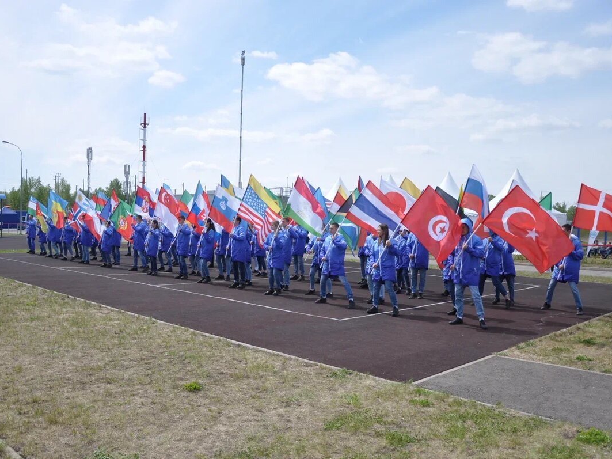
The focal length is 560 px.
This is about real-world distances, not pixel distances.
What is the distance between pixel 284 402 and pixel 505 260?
9698mm

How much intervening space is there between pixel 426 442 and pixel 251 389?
7.20 feet

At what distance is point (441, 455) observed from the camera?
183 inches

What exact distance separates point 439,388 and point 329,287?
26.9 feet

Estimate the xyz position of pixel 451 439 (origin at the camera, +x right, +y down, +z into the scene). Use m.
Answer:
(1.29, 1.86, 4.93)

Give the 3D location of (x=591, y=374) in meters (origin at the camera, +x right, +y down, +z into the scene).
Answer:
(3.66, 1.85, 7.18)

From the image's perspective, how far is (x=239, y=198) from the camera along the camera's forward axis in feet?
60.0

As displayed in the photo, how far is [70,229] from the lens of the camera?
82.9 ft

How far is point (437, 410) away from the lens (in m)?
5.68

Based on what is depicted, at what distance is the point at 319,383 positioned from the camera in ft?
21.5

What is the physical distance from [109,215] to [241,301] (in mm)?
12811

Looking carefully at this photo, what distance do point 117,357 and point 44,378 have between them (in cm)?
112

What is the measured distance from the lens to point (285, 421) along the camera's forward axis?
17.4 ft

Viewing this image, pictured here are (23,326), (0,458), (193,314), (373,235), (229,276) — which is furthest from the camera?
(229,276)

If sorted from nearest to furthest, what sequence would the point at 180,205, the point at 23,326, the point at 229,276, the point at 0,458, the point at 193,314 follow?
the point at 0,458 → the point at 23,326 → the point at 193,314 → the point at 229,276 → the point at 180,205

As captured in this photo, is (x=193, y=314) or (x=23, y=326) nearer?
(x=23, y=326)

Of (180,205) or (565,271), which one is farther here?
(180,205)

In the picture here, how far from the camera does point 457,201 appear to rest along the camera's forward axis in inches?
597

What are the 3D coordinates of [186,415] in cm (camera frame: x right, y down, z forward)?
(-117, 182, 543)

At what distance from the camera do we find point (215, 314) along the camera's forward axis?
36.9 feet

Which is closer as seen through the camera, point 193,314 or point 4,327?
point 4,327

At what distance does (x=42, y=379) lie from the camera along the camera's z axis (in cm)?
643

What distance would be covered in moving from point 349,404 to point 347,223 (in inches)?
416
